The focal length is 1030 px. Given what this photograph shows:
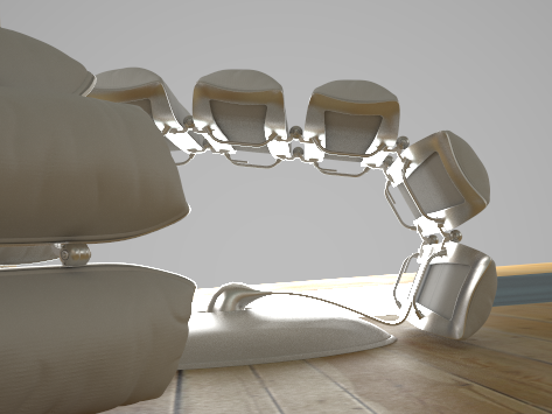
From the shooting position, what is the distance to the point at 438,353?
1366mm

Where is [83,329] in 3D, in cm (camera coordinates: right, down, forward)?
(-16, 10, 84)

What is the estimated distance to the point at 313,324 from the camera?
153 cm

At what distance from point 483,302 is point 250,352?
0.33 metres

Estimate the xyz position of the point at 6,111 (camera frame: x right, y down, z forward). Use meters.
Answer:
(-0.21, -0.07, 0.81)

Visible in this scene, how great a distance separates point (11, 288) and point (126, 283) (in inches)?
5.4

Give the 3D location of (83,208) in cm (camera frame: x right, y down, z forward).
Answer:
(-16, 0, 88)

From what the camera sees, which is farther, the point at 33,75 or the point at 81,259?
the point at 33,75

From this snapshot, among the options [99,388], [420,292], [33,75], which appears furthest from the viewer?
[420,292]

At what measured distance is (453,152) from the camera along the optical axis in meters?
1.40

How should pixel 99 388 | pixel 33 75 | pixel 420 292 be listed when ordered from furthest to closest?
pixel 420 292
pixel 33 75
pixel 99 388

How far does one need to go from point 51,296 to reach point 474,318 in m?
0.73

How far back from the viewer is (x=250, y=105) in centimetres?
144

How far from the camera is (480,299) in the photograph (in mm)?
1402

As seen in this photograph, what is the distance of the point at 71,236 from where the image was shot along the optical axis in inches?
35.8

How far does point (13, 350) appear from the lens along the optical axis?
773mm

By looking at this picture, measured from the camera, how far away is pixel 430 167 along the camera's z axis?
1452mm

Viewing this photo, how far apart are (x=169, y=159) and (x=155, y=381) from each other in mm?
209

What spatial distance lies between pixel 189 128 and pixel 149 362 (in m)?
0.68

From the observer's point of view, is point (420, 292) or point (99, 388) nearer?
point (99, 388)

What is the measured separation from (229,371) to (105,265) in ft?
1.42

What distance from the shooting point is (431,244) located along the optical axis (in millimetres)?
1807
